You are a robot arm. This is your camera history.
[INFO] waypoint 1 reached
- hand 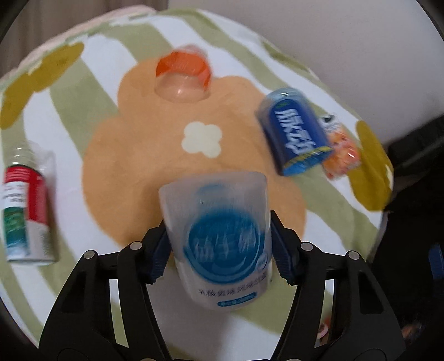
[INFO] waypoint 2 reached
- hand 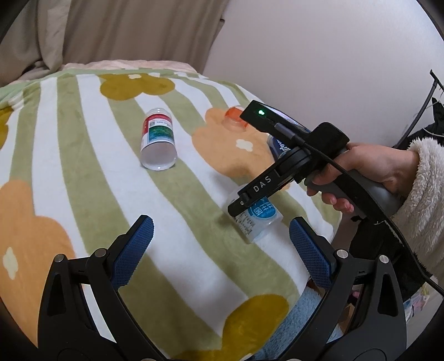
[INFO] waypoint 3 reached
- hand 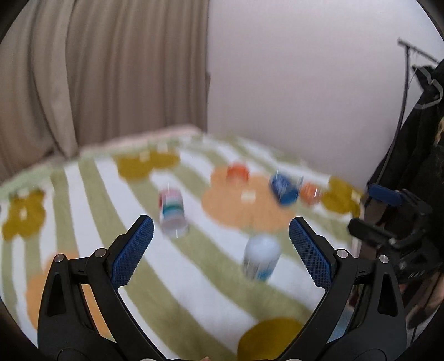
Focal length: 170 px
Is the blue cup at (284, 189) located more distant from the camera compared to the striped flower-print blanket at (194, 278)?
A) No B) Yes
B
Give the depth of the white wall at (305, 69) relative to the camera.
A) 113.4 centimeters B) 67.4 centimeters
B
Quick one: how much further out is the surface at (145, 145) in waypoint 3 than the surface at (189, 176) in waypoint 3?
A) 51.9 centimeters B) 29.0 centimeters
B
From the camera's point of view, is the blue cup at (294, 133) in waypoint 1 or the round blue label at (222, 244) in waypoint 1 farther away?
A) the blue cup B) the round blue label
A
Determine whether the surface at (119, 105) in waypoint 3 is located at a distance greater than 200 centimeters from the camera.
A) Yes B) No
B
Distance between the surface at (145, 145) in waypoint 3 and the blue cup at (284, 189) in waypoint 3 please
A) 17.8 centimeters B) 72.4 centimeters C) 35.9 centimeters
B
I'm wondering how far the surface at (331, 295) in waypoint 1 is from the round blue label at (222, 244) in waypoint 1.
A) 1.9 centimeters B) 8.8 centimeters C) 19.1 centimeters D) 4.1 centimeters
C
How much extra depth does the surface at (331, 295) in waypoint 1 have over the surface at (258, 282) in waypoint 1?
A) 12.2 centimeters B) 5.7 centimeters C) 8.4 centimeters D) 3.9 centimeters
B
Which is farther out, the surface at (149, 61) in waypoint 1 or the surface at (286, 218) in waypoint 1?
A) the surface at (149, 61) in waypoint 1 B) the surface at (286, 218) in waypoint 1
A
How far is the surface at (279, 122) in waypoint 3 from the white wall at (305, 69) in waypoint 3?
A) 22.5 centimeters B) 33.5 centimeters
B
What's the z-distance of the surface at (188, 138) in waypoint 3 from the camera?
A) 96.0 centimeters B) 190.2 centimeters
A
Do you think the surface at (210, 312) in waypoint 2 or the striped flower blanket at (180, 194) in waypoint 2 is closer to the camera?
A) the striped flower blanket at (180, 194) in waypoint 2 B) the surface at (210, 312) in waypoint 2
B
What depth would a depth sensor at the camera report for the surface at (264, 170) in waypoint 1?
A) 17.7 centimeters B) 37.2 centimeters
A
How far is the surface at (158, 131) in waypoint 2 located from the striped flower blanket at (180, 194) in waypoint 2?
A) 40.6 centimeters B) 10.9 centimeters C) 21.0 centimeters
B
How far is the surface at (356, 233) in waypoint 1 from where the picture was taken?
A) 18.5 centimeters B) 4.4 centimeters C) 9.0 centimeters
A
